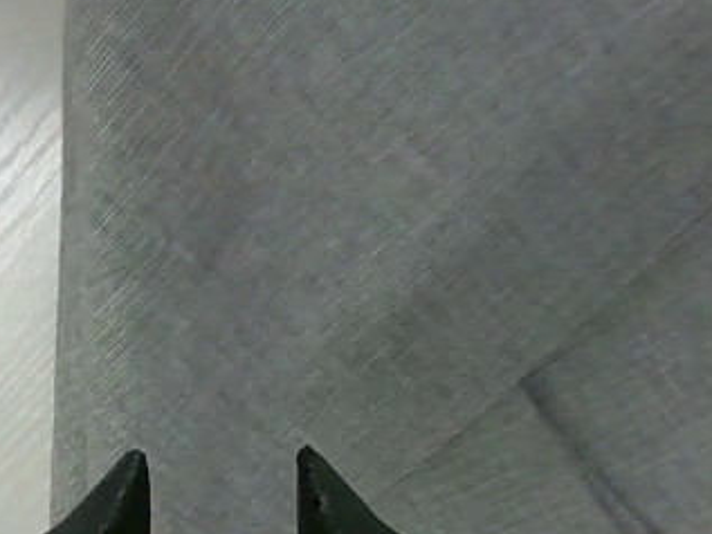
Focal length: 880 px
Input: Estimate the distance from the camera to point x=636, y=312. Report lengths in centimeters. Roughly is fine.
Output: The camera depth at point x=636, y=312 is 20 cm.
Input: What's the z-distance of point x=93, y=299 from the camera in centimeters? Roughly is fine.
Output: The picture puts point x=93, y=299 at a depth of 18 cm.
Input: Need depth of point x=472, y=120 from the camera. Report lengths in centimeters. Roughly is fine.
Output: The distance between the lens and point x=472, y=120 is 19 cm.
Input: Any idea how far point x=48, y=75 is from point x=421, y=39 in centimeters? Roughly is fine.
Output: A string stretched from point x=48, y=75 to point x=421, y=39 would measure 8 cm.
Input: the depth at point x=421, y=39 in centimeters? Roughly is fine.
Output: The distance from the camera to point x=421, y=39 is 19 cm.
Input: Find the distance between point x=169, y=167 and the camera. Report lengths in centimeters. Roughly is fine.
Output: From the viewpoint of this photo, point x=169, y=167 is 18 cm away.
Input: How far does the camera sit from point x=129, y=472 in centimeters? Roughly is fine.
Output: The camera depth at point x=129, y=472 is 13 cm.
